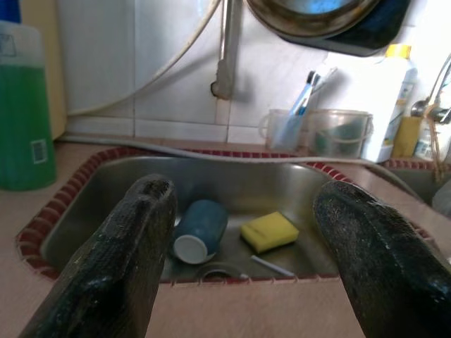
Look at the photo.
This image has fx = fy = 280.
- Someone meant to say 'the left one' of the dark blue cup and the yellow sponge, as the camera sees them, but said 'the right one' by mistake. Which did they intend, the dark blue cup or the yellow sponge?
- The dark blue cup.
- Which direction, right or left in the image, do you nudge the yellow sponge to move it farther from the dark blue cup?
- Right.
